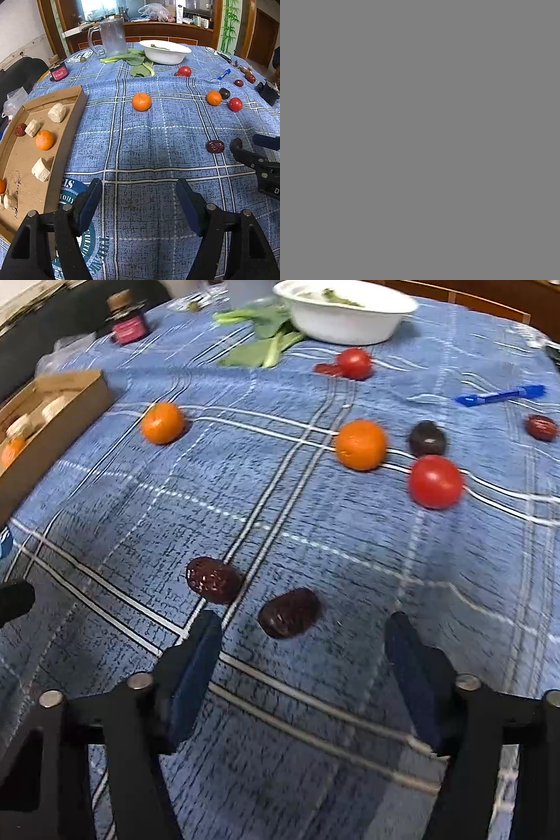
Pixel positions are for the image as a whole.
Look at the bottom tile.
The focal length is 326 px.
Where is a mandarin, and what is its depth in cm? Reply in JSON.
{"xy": [360, 444], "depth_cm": 17.7}
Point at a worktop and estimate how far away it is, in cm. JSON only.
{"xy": [546, 590], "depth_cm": 13.5}
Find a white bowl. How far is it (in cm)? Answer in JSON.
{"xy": [345, 312], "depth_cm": 24.4}
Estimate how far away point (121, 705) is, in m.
0.06
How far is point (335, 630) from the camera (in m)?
0.14
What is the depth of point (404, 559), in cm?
15.5
